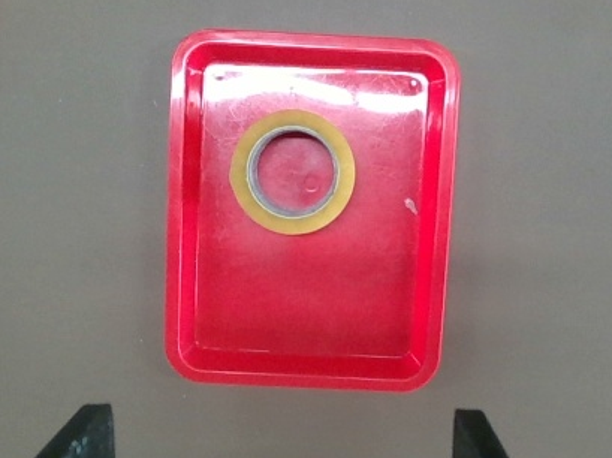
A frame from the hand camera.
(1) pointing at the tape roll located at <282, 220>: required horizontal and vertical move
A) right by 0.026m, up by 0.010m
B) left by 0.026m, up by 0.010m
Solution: B
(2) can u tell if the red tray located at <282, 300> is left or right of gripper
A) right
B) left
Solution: B
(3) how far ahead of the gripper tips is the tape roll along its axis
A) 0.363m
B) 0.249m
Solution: A
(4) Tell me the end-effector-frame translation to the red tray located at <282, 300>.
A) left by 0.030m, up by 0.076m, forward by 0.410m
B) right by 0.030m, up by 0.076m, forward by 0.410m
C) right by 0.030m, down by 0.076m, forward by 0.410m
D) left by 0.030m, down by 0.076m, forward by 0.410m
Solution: D
